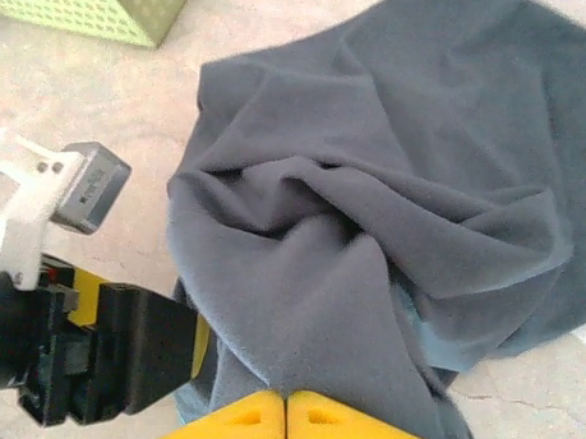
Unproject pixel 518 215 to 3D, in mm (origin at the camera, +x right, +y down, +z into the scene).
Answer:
(126, -2, 283)

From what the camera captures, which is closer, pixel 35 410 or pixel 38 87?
pixel 35 410

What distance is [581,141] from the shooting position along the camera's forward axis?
1.078 feet

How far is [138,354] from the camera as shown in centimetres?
22.9

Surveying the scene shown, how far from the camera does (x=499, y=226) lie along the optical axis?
278 millimetres

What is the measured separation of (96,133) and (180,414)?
275 millimetres

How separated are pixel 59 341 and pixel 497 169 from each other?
26.9 centimetres

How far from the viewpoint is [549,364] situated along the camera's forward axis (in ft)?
0.987

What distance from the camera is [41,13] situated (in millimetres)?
512

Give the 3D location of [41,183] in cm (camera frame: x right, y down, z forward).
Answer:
(-12.3, -1.8, 24.2)

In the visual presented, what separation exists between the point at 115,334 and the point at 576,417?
0.848 ft

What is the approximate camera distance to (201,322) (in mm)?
258

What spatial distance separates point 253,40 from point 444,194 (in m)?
0.269

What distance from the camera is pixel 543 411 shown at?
11.52 inches

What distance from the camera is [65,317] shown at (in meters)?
0.220

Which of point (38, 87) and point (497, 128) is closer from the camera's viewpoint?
point (497, 128)

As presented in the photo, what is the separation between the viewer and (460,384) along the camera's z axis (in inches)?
12.20

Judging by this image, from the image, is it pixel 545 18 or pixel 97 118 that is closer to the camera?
pixel 545 18

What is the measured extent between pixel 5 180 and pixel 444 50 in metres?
0.416

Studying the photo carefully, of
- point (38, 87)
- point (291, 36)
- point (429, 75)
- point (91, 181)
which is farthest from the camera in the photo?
point (38, 87)

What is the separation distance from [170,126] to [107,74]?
0.107 meters

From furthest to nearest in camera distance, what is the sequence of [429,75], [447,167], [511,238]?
[429,75] → [447,167] → [511,238]

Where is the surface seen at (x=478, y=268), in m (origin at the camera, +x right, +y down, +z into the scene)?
(0.088, 0.024, 0.241)
